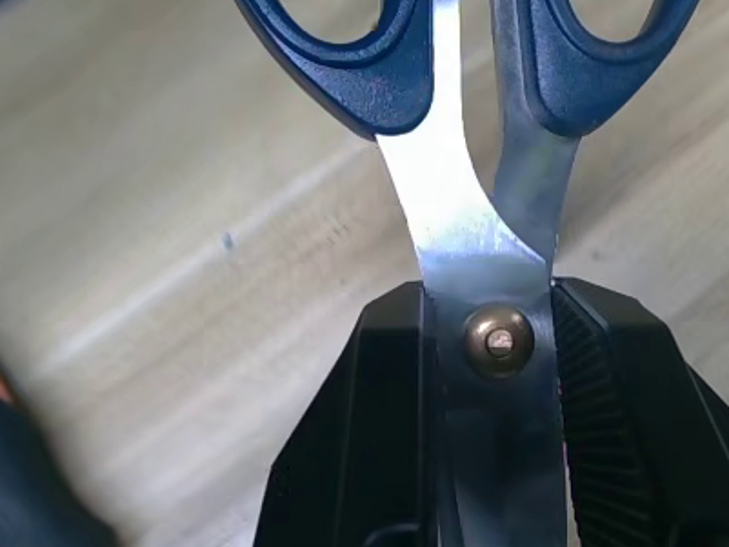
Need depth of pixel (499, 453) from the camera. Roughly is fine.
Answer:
~9 cm
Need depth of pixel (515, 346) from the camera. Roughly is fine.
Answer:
~9 cm
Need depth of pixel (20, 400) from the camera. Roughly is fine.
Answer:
~18 cm
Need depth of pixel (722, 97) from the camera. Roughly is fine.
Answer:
~17 cm
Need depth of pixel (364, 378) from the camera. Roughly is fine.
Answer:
~7 cm
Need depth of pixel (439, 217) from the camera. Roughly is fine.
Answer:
~9 cm
